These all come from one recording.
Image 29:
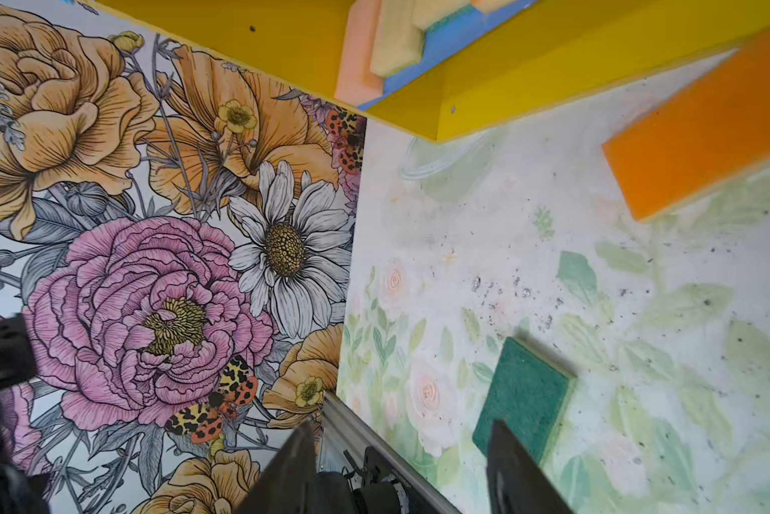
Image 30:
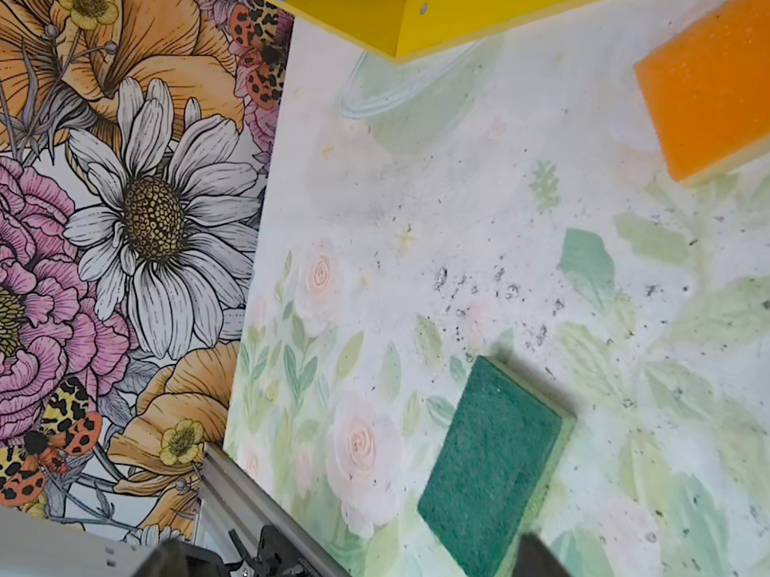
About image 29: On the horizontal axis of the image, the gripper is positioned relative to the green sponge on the left.
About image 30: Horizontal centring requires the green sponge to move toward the left.
